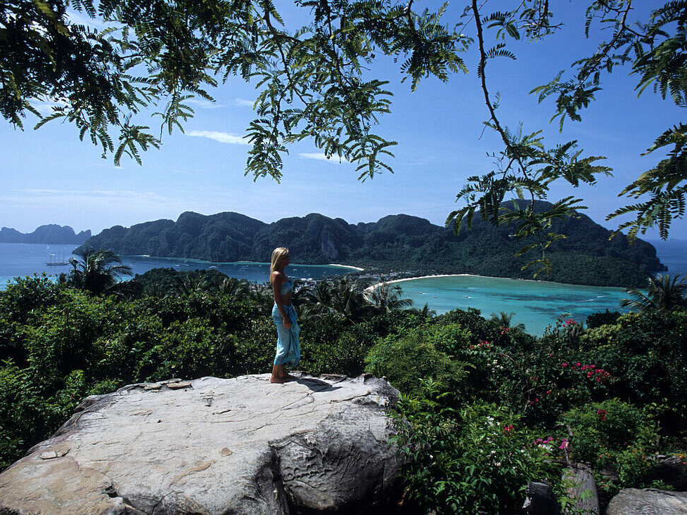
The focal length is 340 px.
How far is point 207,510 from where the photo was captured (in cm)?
268

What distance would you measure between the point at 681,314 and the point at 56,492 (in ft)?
57.1

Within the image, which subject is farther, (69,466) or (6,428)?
(6,428)

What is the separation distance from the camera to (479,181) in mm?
1615

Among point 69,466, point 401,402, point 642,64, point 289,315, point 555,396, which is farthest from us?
point 555,396

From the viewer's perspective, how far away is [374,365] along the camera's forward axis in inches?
277

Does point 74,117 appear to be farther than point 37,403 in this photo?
No

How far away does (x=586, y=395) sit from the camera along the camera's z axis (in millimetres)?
7636

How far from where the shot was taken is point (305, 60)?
2.29m

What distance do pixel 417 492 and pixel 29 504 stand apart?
9.94 ft

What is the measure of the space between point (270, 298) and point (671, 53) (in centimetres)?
2336

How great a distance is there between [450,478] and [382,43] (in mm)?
3504

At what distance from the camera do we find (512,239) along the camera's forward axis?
1.75m

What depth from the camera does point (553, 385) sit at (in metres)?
7.67

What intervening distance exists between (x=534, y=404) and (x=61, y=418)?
8390 millimetres

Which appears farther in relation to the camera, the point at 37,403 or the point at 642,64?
the point at 37,403

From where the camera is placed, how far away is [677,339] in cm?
1028

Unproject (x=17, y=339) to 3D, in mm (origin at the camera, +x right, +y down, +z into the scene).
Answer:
(-6922, 1736, 7306)

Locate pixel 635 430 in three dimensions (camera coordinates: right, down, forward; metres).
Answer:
(5.20, 3.08, 6.14)

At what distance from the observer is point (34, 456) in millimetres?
3191

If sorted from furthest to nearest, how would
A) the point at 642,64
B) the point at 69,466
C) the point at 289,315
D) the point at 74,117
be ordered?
the point at 289,315, the point at 69,466, the point at 74,117, the point at 642,64

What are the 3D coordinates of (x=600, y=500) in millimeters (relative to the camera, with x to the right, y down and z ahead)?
(3563, 3380, 4785)

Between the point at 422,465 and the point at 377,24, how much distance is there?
3649mm
